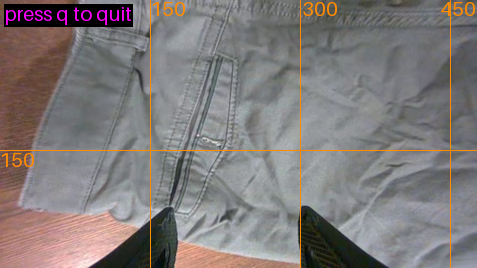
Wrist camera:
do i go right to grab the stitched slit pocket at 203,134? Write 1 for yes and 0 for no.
0
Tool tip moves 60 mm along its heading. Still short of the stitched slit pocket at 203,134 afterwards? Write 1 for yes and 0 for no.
1
